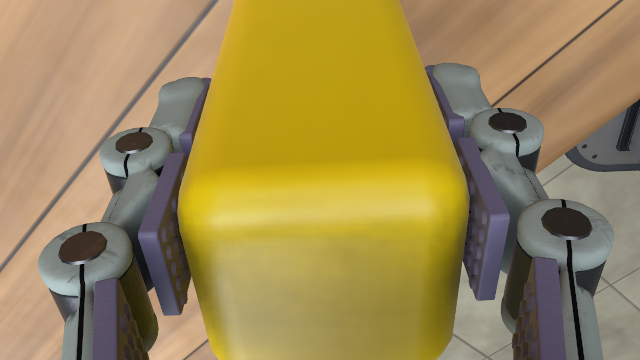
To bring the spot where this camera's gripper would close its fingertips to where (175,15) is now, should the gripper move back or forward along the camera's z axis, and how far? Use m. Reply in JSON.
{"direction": "forward", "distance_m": 0.111}

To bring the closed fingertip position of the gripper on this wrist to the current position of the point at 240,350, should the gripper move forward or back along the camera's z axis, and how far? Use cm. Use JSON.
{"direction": "back", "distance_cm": 2.4}

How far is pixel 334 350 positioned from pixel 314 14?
0.09m

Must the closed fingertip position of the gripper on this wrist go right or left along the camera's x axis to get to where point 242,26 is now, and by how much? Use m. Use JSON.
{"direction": "left", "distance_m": 0.021}

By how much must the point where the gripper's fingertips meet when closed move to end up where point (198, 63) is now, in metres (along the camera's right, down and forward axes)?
(-0.056, -0.045, 0.124)

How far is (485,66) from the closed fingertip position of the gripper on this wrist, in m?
0.15

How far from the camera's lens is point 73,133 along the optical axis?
286 millimetres

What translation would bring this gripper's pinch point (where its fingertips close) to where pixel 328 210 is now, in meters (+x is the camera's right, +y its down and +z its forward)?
(0.001, 0.014, -0.044)

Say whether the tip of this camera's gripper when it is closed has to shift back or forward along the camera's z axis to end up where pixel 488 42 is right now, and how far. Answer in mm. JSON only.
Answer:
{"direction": "forward", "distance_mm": 118}

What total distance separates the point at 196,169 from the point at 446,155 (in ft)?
0.15

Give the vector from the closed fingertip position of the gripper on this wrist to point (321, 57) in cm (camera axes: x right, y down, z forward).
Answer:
(0.0, -1.9, -0.6)

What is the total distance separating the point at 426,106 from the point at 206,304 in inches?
2.30

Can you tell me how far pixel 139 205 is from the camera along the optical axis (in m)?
0.11

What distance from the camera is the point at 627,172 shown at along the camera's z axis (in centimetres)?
134.1

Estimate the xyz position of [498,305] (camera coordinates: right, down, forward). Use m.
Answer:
(0.501, 0.352, 1.610)

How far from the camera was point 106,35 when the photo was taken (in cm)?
25.6

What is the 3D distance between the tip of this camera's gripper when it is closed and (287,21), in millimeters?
37

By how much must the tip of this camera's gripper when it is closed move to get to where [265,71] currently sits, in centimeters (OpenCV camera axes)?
(-1.3, -1.5, -1.1)

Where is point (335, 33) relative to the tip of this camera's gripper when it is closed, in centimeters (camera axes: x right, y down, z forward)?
(0.4, -2.8, 0.5)

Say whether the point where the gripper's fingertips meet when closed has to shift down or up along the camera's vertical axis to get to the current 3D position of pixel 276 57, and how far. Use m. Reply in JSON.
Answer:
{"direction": "up", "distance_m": 0.020}
